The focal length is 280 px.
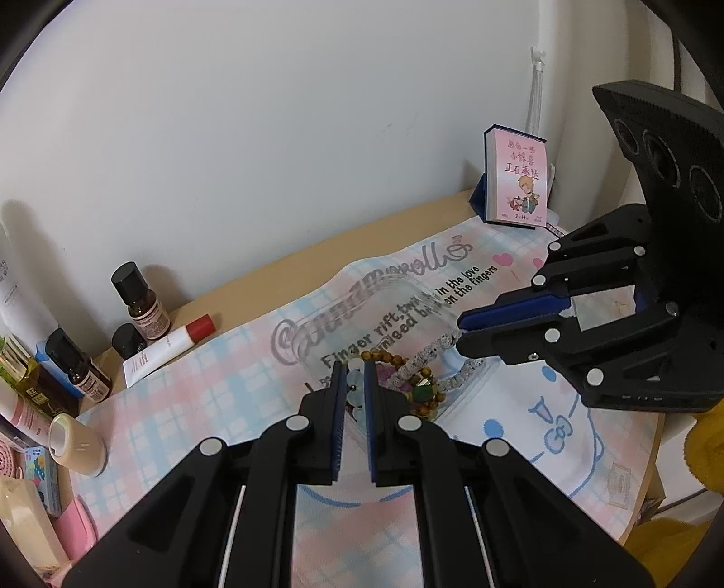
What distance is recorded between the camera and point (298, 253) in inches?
13.10

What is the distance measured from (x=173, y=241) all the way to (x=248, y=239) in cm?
9.0

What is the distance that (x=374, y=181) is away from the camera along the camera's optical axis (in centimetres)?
36.5

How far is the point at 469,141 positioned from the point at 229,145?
424 millimetres

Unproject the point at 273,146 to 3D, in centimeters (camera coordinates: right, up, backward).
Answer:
(-8.9, 16.7, -25.2)

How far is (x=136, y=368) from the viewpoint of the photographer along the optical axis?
0.650ft

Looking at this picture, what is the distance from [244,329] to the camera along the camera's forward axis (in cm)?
24.5

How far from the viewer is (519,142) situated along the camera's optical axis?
321mm

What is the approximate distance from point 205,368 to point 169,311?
0.117 metres

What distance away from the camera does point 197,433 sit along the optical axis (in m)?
0.170

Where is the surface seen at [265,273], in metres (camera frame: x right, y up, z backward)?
(-0.106, 0.034, -0.306)

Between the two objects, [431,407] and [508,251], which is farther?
[508,251]

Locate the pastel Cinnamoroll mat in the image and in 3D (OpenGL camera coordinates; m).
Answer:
[204, 389], at (-0.128, -0.071, -0.198)

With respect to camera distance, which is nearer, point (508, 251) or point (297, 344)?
point (297, 344)

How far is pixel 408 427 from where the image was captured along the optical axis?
7.7 centimetres

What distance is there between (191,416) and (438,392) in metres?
0.193

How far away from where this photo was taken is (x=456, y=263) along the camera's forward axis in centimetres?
31.8

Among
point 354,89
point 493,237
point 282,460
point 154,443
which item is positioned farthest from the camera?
point 493,237
